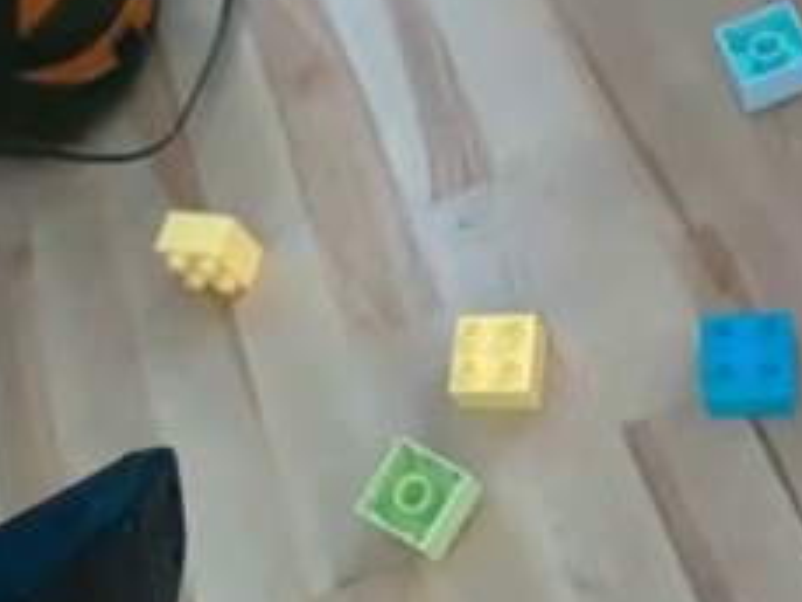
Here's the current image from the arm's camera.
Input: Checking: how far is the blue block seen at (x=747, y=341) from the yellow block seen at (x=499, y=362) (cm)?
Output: 9.1 centimeters
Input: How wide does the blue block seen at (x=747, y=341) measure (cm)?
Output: 3.4 centimeters
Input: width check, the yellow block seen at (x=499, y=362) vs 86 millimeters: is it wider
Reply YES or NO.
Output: NO
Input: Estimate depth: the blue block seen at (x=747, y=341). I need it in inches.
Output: 15.8 inches
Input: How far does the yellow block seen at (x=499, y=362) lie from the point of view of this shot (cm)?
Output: 42.8 centimeters
